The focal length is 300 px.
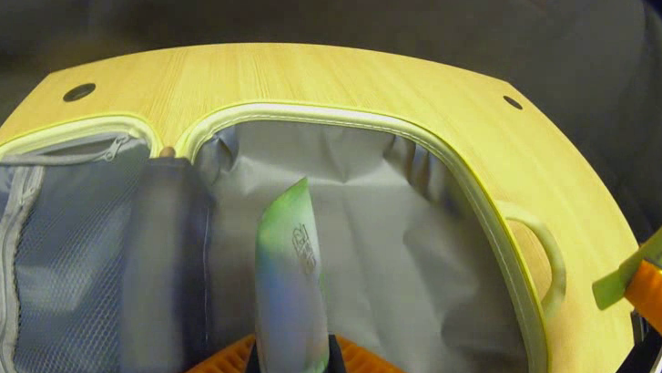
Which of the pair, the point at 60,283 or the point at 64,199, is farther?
the point at 64,199

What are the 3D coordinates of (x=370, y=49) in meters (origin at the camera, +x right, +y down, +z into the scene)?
(0.092, -0.338, 0.569)

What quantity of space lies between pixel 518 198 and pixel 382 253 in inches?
10.26

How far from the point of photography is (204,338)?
13.0cm

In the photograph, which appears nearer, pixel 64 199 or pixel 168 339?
pixel 168 339

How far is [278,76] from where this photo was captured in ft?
1.357

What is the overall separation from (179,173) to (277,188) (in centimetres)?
10.2

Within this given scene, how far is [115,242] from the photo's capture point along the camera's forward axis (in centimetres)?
13.0

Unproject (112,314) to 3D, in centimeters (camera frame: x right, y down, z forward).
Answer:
(-11.2, 7.3, 10.5)

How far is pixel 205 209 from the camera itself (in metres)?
0.183

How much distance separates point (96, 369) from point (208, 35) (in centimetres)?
56.5

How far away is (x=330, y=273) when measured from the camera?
21.0 cm

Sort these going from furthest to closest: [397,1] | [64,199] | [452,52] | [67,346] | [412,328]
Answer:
[452,52], [397,1], [412,328], [64,199], [67,346]

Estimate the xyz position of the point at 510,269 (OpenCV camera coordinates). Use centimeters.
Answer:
(13.5, 6.4, 17.8)

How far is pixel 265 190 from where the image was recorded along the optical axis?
24.4 centimetres

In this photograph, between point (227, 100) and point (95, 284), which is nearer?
point (95, 284)

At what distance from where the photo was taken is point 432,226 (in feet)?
0.826

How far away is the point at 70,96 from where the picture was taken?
0.297 m

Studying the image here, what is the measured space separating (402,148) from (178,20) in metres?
0.453

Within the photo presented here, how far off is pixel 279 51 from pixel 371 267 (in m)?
0.455

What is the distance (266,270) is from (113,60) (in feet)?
1.838

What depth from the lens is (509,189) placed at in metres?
0.361

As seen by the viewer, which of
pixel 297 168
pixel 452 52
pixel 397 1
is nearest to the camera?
pixel 297 168
